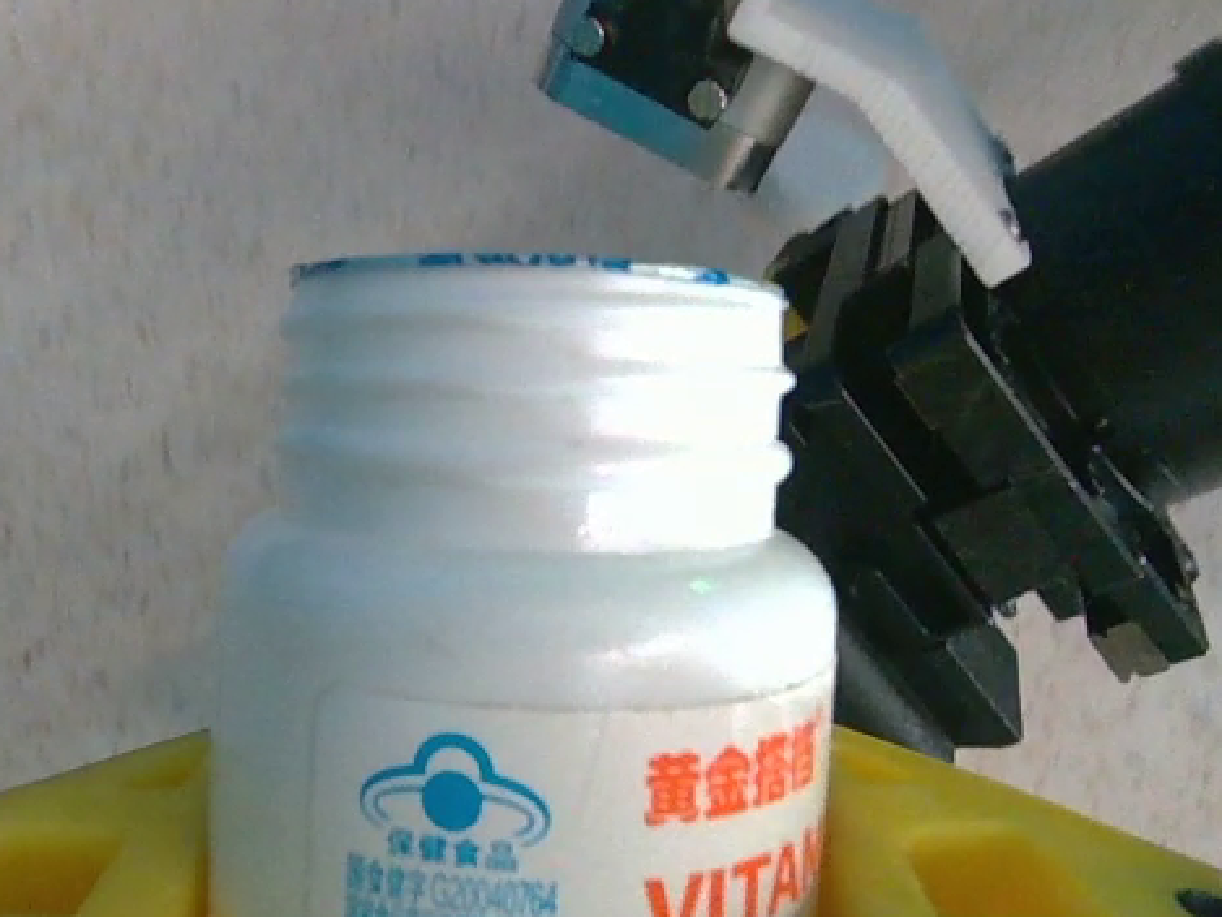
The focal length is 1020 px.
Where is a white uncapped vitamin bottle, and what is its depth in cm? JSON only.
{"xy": [527, 644], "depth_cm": 5.5}
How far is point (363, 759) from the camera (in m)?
0.06
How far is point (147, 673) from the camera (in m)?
0.26
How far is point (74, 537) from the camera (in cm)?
27.7
